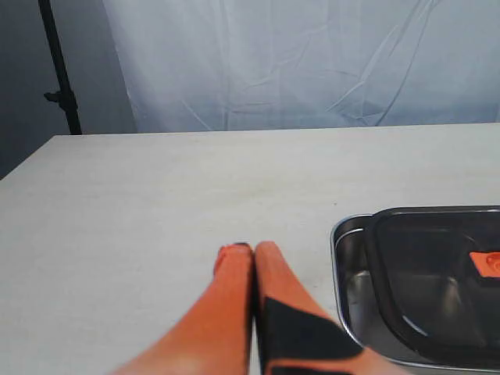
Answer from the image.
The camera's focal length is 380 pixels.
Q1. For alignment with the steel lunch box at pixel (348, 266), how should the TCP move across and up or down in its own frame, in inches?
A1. You'd move 3.6 in to the right and 5.5 in down.

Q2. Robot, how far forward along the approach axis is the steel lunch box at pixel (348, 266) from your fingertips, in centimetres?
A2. Roughly 20.7 cm.

